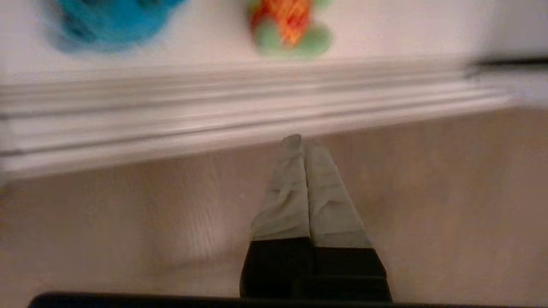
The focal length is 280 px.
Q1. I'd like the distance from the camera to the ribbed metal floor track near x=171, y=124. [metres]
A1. approx. 0.413 m

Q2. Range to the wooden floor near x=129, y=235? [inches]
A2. approx. 19.4 in

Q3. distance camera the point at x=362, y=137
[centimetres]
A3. approx. 63.8 cm

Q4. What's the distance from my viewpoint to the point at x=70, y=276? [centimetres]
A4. approx. 47.0 cm

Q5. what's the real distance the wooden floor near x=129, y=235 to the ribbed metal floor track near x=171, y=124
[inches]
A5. approx. 9.1 in

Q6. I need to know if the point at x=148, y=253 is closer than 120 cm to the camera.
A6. yes

